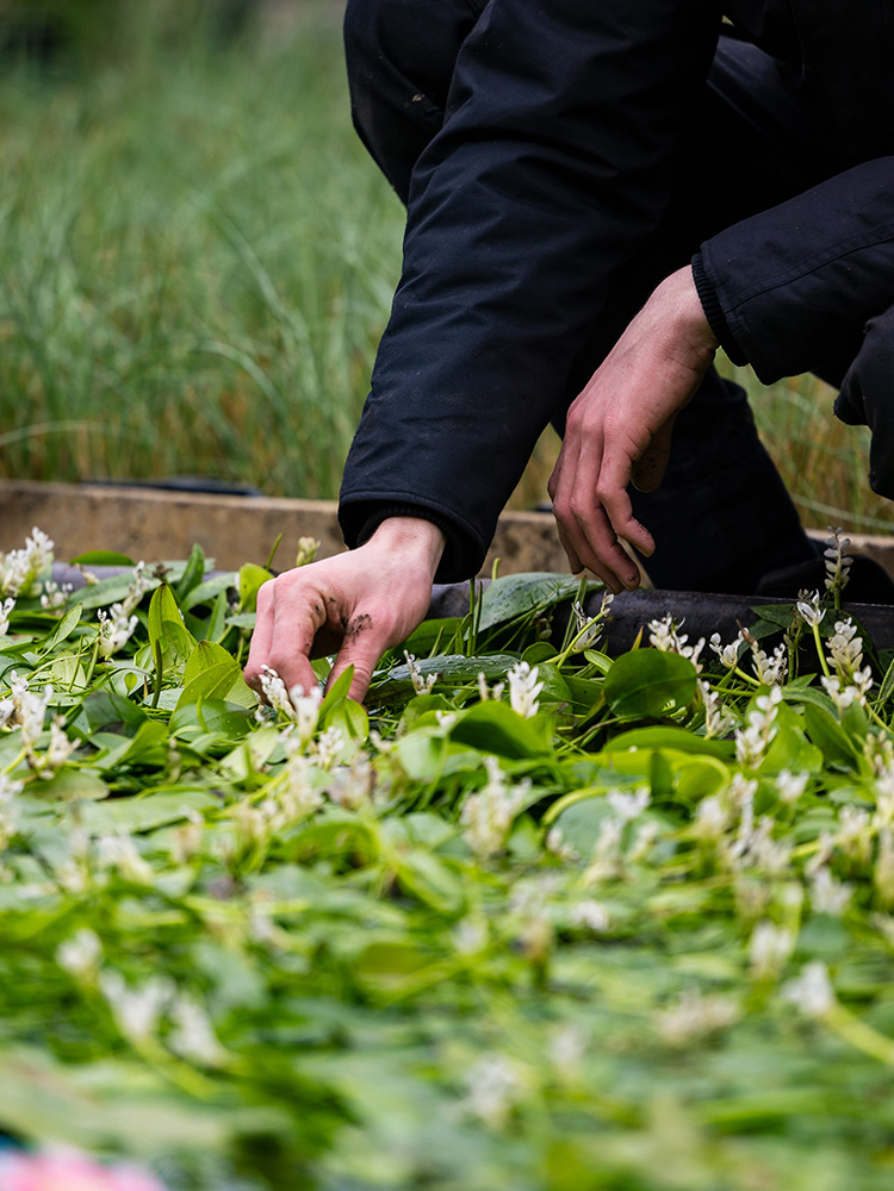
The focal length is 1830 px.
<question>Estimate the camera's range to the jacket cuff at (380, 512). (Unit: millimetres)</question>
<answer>~1059 millimetres.</answer>
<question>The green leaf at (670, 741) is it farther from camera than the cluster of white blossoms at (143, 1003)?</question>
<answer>Yes.</answer>
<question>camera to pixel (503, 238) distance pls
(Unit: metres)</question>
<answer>~1.101 metres.</answer>
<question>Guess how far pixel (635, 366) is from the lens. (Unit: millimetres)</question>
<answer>~1075 millimetres.</answer>
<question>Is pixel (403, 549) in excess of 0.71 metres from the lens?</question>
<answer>Yes.</answer>
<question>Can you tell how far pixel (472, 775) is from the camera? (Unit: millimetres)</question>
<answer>~890 millimetres.</answer>
